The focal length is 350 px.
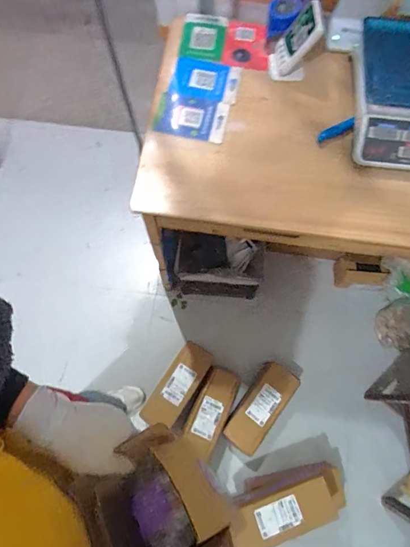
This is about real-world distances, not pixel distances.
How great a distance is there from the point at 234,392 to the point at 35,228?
1.13 metres

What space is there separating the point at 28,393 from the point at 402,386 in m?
1.37

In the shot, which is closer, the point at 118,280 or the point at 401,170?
the point at 401,170

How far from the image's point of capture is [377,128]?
0.76 meters

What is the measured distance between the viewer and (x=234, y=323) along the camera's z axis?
5.016 ft

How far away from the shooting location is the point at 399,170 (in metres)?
0.78

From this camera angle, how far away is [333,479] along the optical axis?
1137 millimetres

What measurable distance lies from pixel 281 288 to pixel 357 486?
0.81 m

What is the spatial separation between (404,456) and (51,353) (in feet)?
4.62

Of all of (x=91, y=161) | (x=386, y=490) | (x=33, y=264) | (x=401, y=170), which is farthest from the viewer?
(x=91, y=161)

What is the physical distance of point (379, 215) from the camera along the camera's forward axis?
2.551ft

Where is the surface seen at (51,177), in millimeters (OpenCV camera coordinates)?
(-723, -453, 1655)

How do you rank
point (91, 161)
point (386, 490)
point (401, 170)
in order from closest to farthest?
point (401, 170) < point (386, 490) < point (91, 161)

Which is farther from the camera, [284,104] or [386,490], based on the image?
[386,490]

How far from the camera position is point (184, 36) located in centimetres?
89.9

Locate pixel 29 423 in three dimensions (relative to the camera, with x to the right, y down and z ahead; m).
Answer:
(-0.173, 0.149, 0.348)

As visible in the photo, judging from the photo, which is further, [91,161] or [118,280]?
[91,161]

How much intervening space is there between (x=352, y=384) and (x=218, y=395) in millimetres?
580

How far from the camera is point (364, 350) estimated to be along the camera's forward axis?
1.43 m

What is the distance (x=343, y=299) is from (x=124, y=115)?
1.38 metres

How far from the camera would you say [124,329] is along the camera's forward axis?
147.1 centimetres

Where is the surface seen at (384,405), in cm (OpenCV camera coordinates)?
(68.4, 50.2, 132.9)

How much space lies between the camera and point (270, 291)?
1.53m
